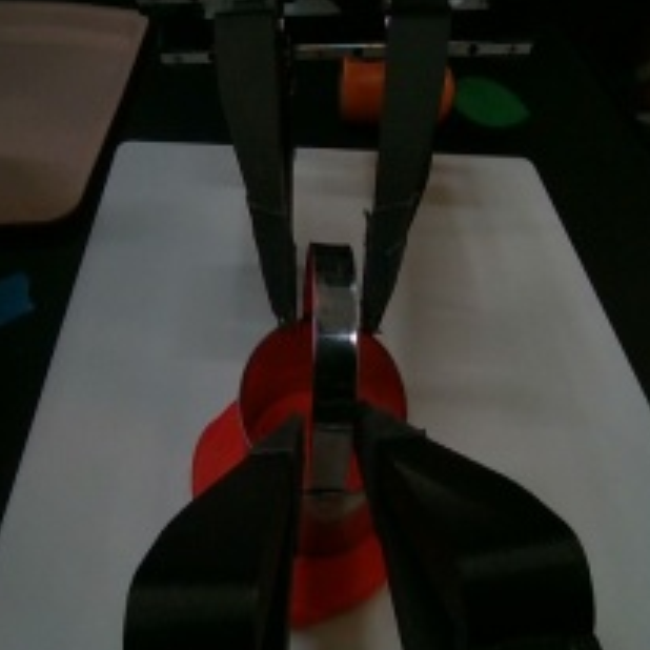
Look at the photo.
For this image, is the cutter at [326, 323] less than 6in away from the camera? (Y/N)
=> Y
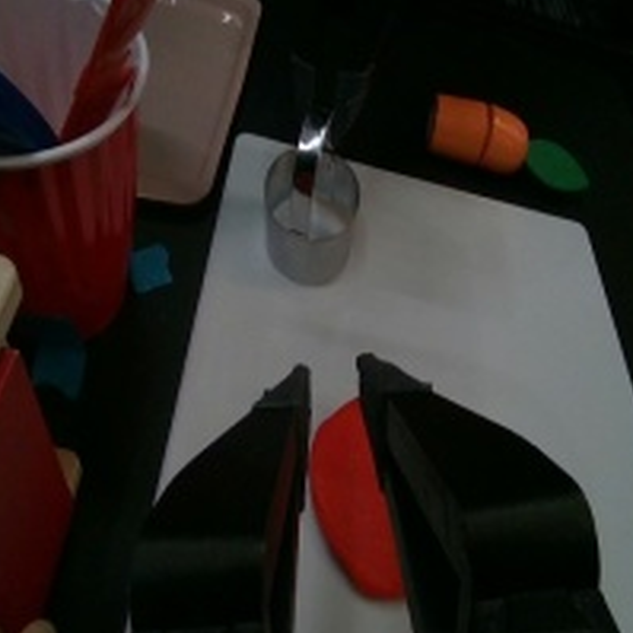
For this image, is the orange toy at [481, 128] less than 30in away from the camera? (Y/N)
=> Y
